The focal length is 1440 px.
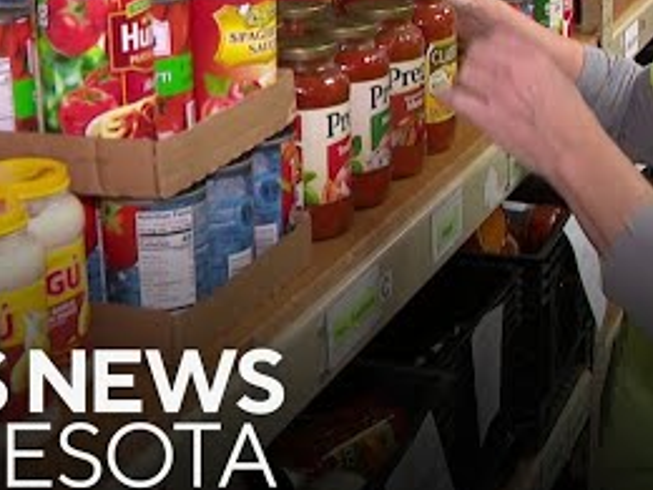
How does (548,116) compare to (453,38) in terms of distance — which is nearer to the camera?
(548,116)

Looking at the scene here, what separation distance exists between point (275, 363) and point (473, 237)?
1209mm

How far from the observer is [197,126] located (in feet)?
4.59

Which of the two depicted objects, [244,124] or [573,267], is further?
[573,267]

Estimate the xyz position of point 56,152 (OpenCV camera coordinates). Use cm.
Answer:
(-26, -9, 138)

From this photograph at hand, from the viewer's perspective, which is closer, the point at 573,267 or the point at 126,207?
the point at 126,207

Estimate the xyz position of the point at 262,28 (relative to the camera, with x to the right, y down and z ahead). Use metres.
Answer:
(-0.07, -0.23, 1.50)

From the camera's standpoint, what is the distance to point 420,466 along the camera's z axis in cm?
191

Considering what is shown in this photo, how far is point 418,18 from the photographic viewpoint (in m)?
1.98

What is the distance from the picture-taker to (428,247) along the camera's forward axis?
1.89 meters

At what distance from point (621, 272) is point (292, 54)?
48 cm

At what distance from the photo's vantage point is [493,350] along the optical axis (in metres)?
2.27

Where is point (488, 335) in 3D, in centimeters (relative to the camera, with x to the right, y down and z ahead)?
(25, 14, 224)

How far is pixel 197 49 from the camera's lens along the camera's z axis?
1.48 metres

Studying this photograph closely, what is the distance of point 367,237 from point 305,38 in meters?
0.25

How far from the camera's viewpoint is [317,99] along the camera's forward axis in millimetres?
1693

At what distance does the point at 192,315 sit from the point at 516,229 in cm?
147

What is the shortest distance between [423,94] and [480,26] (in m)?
0.28

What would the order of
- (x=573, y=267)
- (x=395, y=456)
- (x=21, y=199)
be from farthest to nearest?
(x=573, y=267)
(x=395, y=456)
(x=21, y=199)

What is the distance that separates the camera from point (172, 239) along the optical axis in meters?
1.41

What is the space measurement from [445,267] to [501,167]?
314mm

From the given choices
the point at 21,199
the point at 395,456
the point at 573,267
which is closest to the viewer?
the point at 21,199

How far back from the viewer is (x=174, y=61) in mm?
1433
